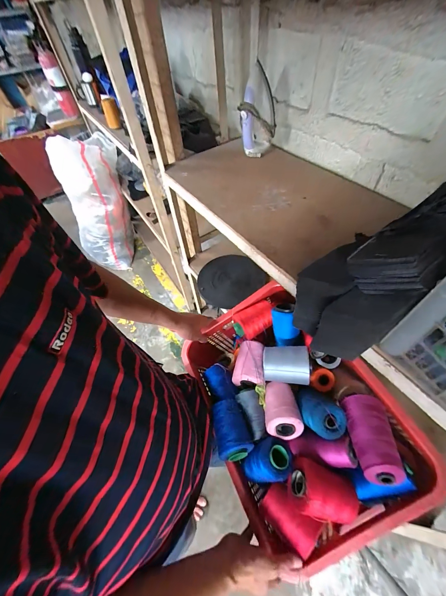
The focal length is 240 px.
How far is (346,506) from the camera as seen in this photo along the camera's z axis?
1.445 ft

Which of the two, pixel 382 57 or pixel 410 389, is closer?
pixel 410 389

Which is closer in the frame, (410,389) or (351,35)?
(410,389)

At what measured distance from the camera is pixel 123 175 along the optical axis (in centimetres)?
180.8

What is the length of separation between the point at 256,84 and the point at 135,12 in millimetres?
364

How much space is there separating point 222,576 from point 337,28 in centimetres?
116.5

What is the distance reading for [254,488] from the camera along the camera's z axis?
1.779 feet

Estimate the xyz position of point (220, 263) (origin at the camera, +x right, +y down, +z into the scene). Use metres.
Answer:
(-0.011, -0.174, 1.205)

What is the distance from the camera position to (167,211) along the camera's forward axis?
1092mm

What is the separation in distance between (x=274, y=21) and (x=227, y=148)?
15.29 inches

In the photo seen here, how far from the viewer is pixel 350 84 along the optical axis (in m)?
0.657

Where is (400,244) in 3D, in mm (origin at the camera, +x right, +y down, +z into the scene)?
(220, -67, 298)

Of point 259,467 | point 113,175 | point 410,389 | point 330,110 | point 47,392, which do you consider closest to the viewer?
point 47,392

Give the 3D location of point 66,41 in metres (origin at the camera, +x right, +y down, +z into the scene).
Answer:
(-0.903, -1.472, 1.383)

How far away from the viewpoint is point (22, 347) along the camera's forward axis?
7.07 inches

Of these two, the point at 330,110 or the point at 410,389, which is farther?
the point at 330,110

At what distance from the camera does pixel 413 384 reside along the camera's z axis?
0.378 meters

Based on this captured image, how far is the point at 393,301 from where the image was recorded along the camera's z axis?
337 mm

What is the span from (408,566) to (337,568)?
0.895 ft

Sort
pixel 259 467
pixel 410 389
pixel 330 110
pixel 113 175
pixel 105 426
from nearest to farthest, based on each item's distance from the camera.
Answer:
pixel 105 426
pixel 410 389
pixel 259 467
pixel 330 110
pixel 113 175

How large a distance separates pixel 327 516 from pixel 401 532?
38.4 cm

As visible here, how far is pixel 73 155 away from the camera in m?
1.549

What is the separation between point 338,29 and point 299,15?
0.142 m
